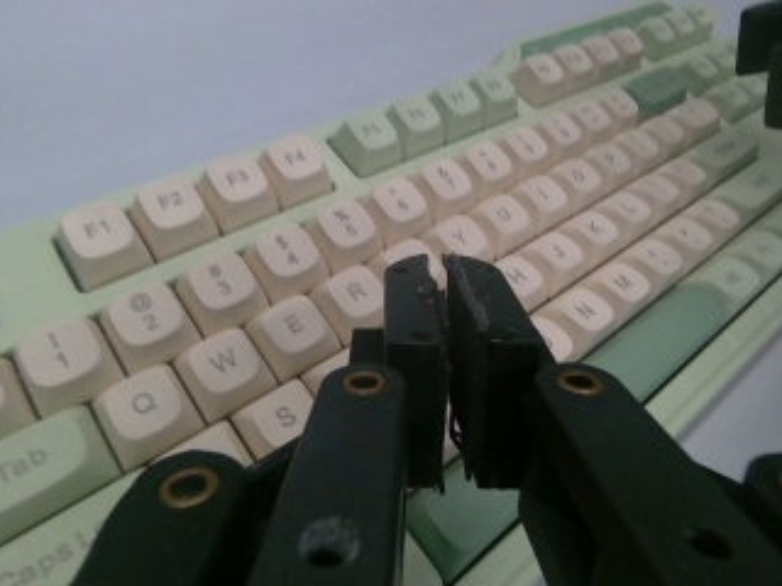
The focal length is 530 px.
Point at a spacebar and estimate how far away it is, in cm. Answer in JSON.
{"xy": [651, 347], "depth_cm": 14.7}
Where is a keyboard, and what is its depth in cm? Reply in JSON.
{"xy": [101, 340], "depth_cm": 11.7}
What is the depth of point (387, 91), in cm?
25.0
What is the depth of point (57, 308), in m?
0.125
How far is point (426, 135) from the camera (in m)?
0.176
